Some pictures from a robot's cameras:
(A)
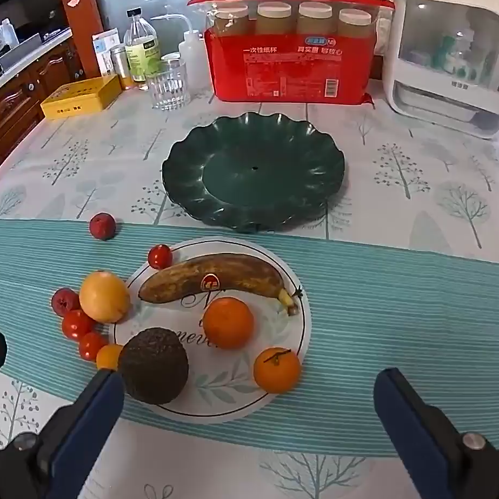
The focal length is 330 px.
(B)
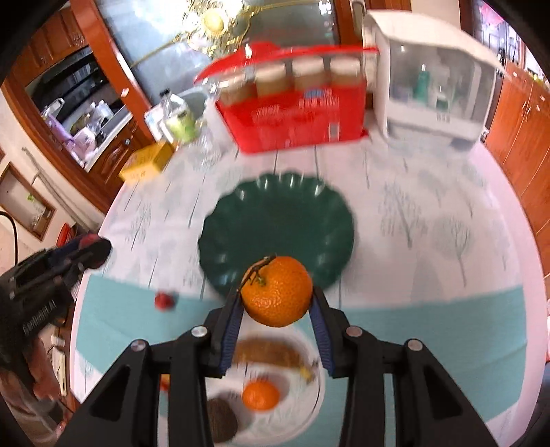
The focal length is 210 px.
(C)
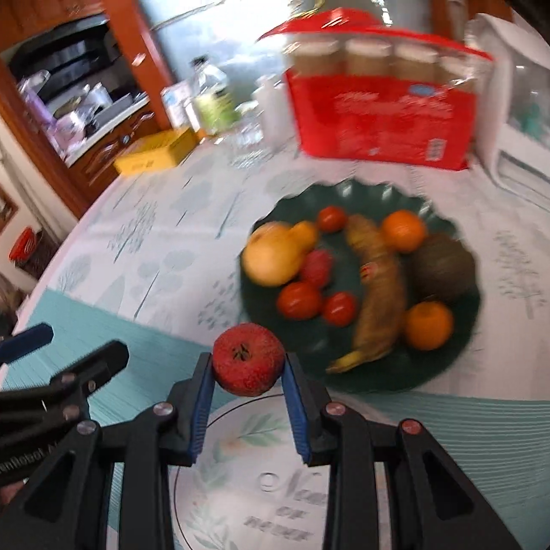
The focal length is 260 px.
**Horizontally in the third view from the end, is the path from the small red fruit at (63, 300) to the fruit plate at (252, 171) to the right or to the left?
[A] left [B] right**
B

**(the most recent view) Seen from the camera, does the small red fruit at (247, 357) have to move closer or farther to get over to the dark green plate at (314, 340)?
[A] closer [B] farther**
B

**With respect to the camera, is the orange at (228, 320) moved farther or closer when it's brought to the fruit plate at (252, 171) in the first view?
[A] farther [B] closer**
A

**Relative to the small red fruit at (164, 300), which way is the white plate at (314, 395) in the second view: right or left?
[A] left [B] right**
B

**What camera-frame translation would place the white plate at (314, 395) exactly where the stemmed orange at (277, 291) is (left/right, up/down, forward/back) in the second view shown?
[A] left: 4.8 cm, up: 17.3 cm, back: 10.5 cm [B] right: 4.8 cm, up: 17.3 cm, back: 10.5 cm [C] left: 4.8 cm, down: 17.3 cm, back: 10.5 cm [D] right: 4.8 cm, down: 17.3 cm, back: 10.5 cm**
A

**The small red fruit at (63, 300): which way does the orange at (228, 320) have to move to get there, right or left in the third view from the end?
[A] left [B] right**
A

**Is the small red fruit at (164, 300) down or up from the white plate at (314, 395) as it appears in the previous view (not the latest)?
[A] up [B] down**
A

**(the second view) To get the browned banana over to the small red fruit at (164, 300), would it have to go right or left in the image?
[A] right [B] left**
B

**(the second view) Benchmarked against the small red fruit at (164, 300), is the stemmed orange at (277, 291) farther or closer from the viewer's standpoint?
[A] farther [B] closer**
B

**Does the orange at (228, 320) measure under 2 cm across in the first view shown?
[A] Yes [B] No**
B

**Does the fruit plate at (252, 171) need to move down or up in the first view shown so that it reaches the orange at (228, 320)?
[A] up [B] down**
B

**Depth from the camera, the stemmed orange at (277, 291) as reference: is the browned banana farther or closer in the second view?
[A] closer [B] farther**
B

